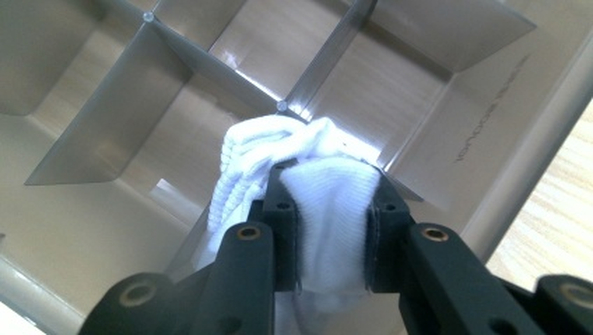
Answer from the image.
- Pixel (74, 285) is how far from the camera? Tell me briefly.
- The distance between the lens and pixel (74, 285) is 8 cm.
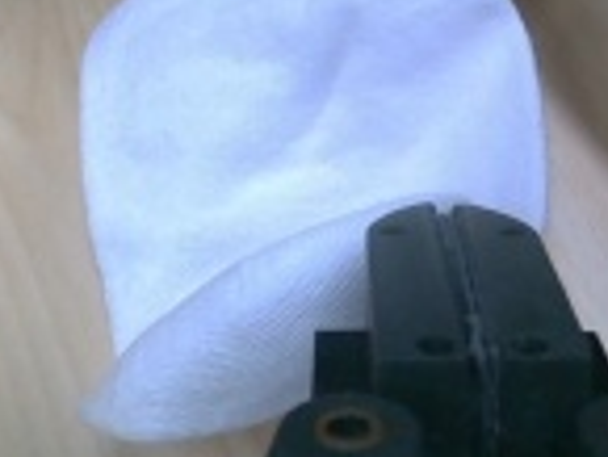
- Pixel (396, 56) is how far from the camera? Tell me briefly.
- The distance between the lens and pixel (396, 56) is 15 cm.
